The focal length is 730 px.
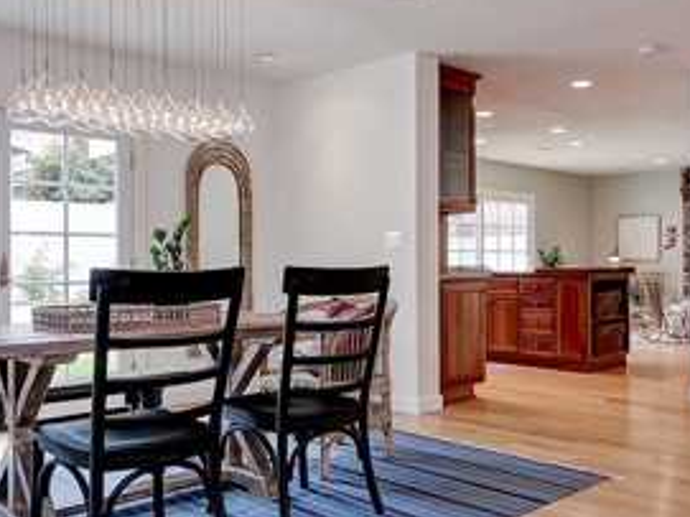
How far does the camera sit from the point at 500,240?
11.1m

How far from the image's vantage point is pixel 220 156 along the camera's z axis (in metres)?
5.74

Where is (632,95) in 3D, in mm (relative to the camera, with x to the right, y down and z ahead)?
(2572, -1447, 6382)

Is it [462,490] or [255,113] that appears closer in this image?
[462,490]

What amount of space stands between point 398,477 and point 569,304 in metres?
4.08

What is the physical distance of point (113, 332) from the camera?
7.65 ft

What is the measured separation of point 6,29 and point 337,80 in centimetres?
225

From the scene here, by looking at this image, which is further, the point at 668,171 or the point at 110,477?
the point at 668,171

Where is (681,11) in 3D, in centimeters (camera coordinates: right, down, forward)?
(194, -142, 411)

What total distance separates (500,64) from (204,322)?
3.65 metres

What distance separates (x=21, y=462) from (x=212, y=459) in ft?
2.84

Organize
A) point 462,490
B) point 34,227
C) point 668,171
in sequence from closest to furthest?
point 462,490 < point 34,227 < point 668,171

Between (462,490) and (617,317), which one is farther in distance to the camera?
(617,317)

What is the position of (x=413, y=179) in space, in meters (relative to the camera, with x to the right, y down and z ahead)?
(0.49, -0.55, 5.09)

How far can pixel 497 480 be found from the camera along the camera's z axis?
3499mm

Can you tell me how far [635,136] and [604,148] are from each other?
40.7 inches

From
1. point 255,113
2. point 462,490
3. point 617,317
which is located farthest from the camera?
point 617,317

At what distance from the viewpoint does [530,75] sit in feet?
18.9

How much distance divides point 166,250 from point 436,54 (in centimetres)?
284

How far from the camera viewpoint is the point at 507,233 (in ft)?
37.0

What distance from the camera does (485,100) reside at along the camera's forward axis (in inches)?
264

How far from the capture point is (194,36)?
482cm

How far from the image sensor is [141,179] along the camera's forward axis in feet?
17.6
